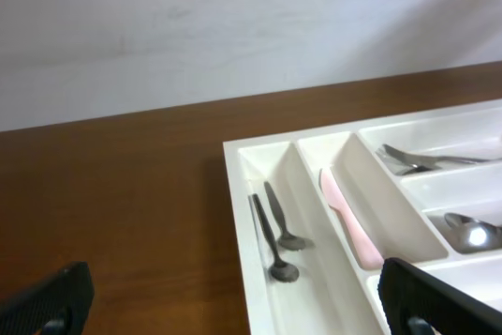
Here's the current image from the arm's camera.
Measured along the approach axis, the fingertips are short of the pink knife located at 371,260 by 16 centimeters.
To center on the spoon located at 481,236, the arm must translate right.
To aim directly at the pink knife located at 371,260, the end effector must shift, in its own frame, down.
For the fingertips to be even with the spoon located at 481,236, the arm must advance 16 centimeters.
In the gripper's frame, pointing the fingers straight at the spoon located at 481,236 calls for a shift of 23 centimeters right and 11 centimeters down.
